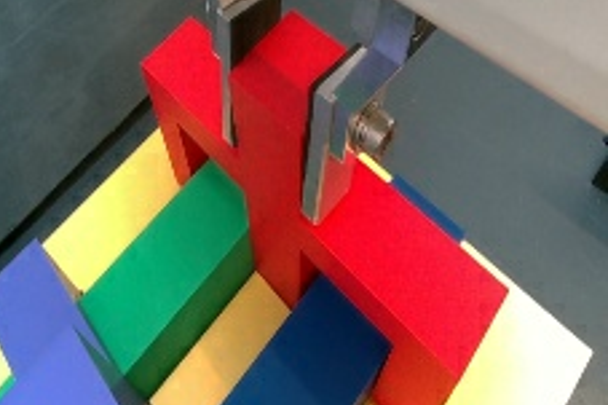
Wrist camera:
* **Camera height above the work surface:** 24 cm.
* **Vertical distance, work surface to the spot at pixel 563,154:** 0 cm.
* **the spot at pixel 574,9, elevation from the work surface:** 20 cm.
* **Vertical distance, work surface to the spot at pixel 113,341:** 8 cm.
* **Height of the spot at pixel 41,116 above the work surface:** 3 cm.
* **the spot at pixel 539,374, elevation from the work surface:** 5 cm.
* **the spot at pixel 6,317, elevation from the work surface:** 10 cm.
